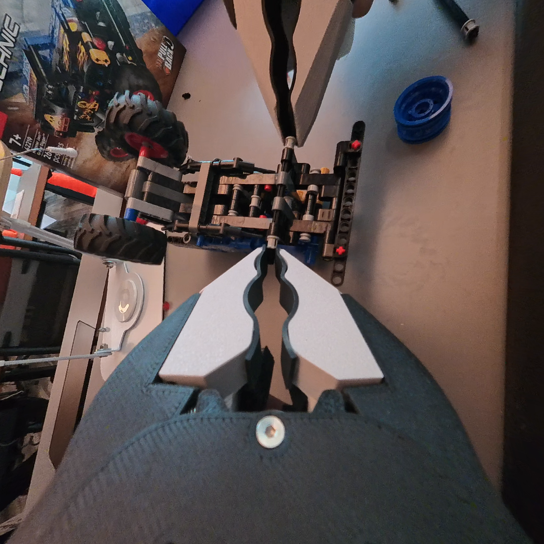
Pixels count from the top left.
The range from the camera to the half-built truck chassis at <259, 202> is 161 mm.
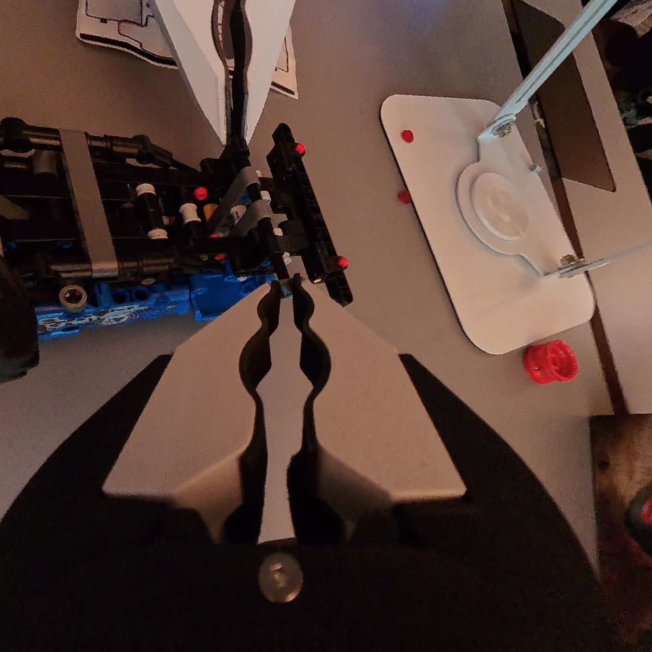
The range from the camera to the instruction sheet at <110, 8> is 214 mm.
